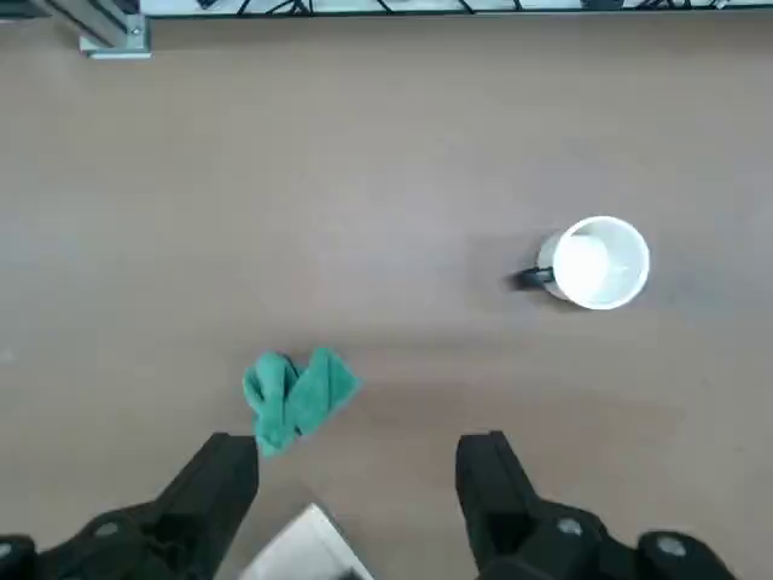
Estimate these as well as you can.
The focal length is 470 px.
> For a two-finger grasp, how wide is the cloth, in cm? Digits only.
13
